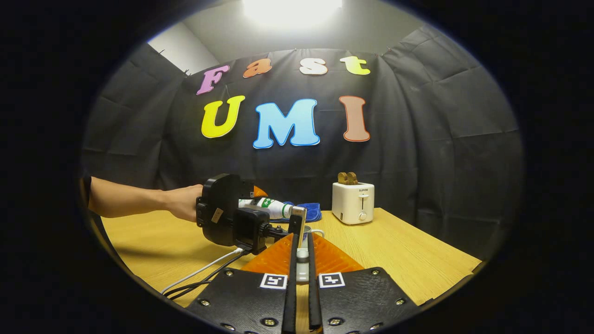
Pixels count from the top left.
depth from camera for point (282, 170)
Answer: It's 77.0 cm away.
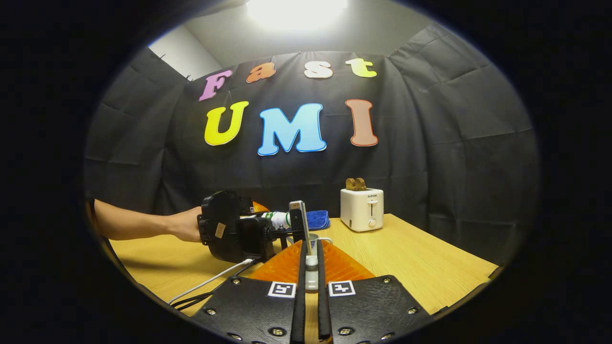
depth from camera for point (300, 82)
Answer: It's 81.1 cm away.
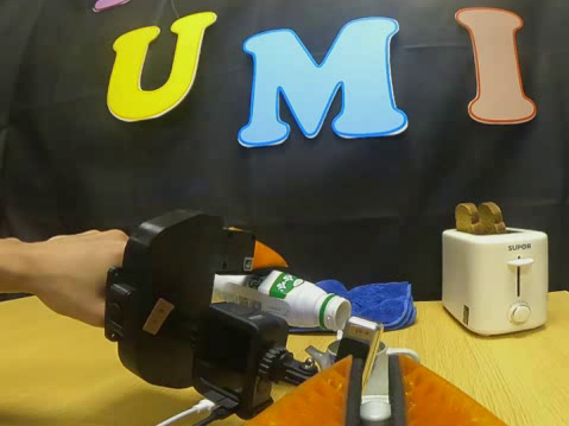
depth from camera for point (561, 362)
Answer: It's 32.3 cm away.
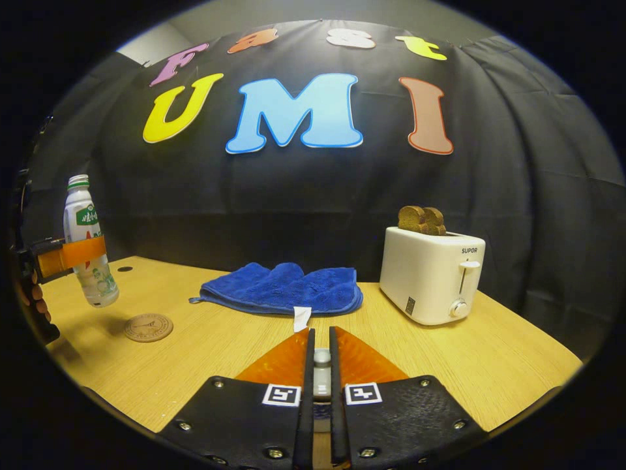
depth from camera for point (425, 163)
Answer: It's 47.3 cm away.
